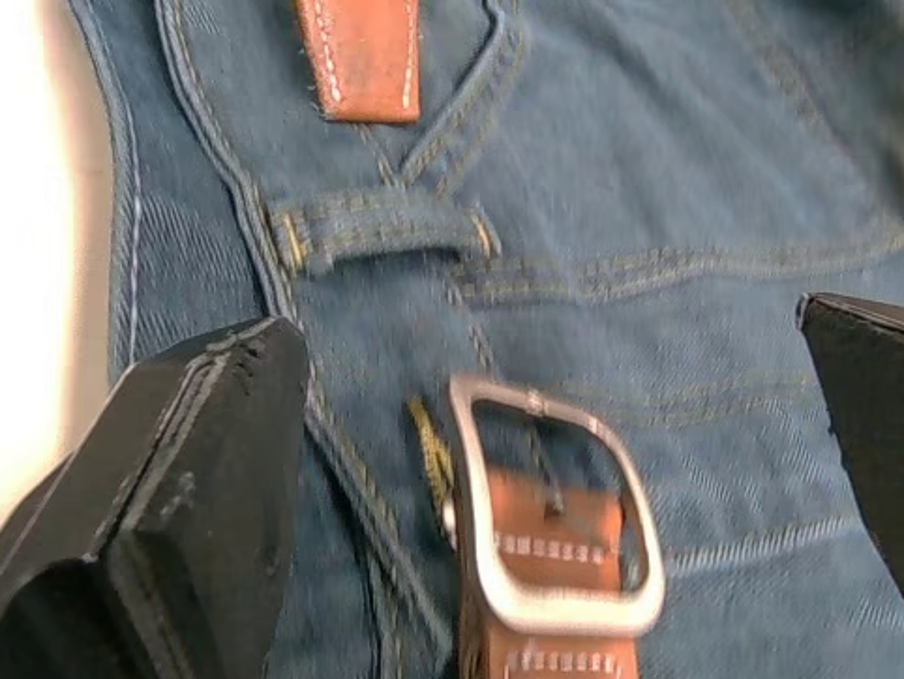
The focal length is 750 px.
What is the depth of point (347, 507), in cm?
12.2
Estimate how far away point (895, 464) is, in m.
0.08
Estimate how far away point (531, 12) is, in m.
0.24
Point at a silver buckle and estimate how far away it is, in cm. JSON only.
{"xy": [527, 608], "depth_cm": 11.5}
